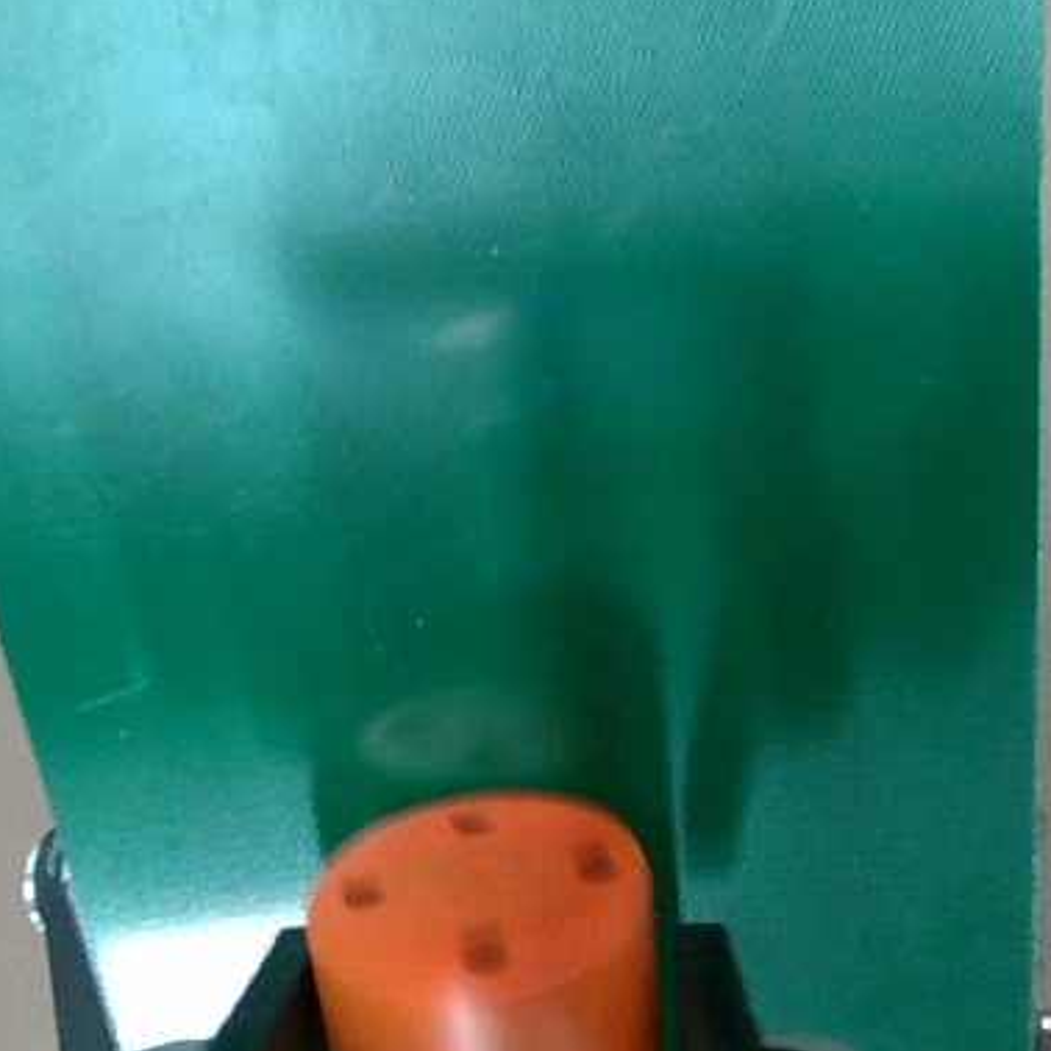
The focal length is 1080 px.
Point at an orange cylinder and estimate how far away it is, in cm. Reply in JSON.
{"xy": [482, 980], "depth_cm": 12.4}
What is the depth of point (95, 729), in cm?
15.5
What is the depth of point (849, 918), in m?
0.164
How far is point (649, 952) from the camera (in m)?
0.137
